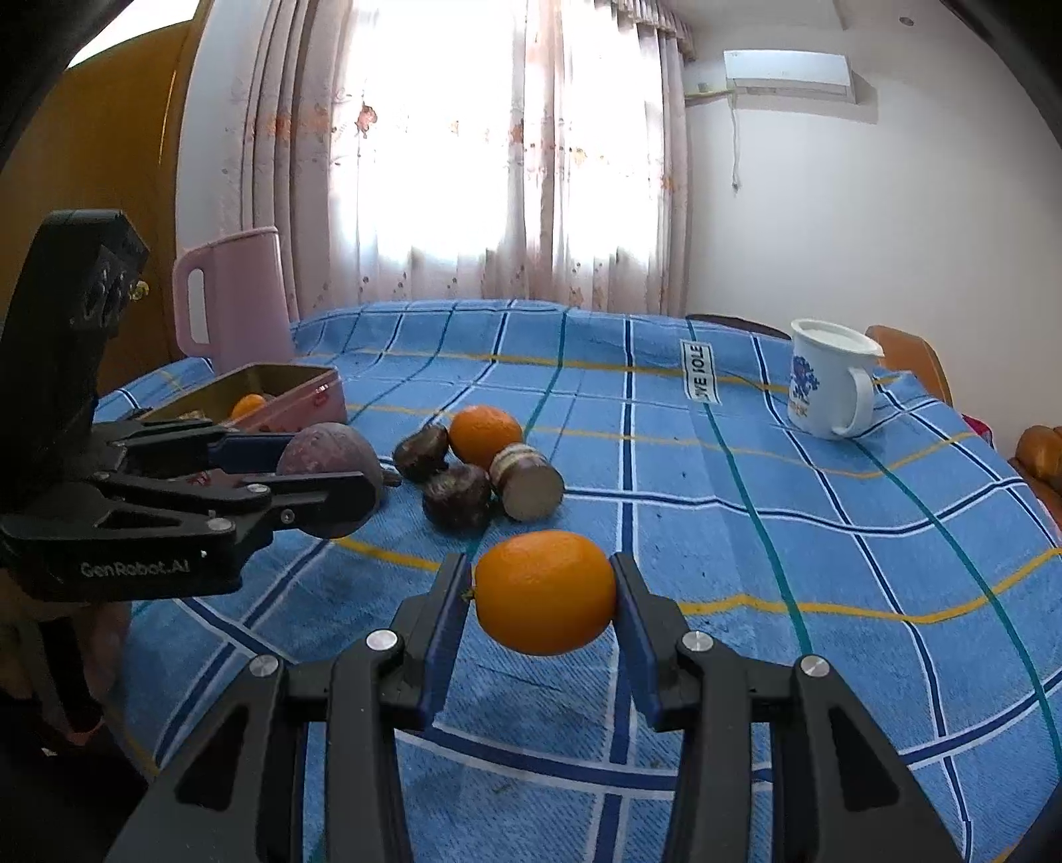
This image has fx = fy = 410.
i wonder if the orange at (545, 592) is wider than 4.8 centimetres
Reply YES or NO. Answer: NO.
